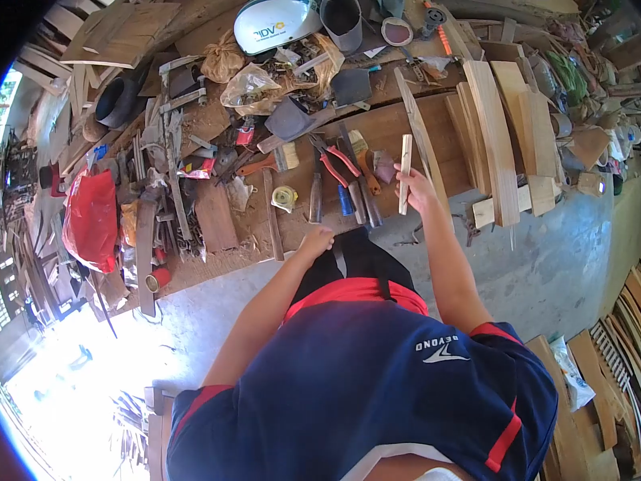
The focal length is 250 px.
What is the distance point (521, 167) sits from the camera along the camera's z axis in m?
0.520

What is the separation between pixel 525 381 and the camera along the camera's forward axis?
0.136 metres

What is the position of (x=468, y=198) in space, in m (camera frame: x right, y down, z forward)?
(0.850, -0.249, 1.229)

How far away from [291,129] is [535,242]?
67.19 inches

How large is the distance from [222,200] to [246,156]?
0.152 meters

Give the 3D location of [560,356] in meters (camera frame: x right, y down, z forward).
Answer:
(2.110, 1.027, 1.193)

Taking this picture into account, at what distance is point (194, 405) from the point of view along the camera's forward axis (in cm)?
20.8

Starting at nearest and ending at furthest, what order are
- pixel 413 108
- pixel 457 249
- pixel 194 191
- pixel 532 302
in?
1. pixel 457 249
2. pixel 413 108
3. pixel 194 191
4. pixel 532 302

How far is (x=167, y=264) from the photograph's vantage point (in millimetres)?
818

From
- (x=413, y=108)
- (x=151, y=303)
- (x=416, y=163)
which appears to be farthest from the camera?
(x=151, y=303)

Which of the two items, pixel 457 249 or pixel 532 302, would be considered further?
pixel 532 302

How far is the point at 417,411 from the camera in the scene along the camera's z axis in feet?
0.498

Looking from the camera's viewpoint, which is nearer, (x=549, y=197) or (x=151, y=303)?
(x=549, y=197)

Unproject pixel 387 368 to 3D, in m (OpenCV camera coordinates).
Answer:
(0.061, 0.119, 0.200)

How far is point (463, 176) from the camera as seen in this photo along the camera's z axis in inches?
24.39

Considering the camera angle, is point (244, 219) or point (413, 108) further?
point (244, 219)

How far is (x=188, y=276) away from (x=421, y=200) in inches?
32.40

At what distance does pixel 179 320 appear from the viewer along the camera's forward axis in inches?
67.77

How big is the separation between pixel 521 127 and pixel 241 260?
958mm

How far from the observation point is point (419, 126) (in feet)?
1.861

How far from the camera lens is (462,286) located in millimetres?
377

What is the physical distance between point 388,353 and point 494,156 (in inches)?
22.71

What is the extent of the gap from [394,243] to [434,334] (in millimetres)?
1145
